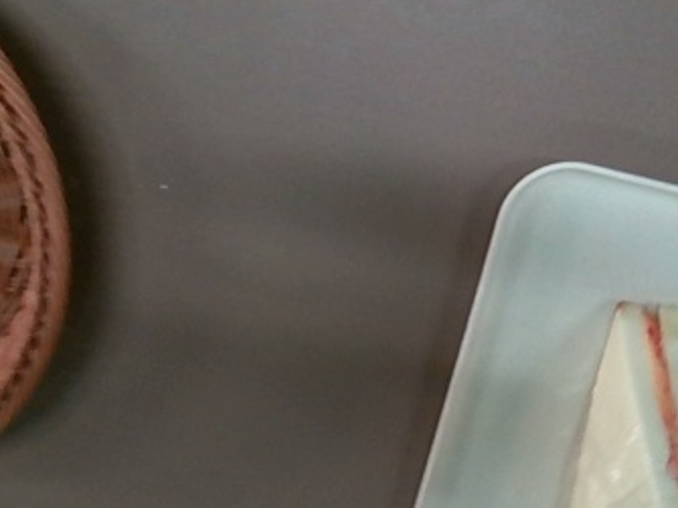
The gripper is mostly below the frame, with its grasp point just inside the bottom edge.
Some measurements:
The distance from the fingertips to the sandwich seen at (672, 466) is twenty-five centimetres.
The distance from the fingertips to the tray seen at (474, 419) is twenty-eight centimetres.
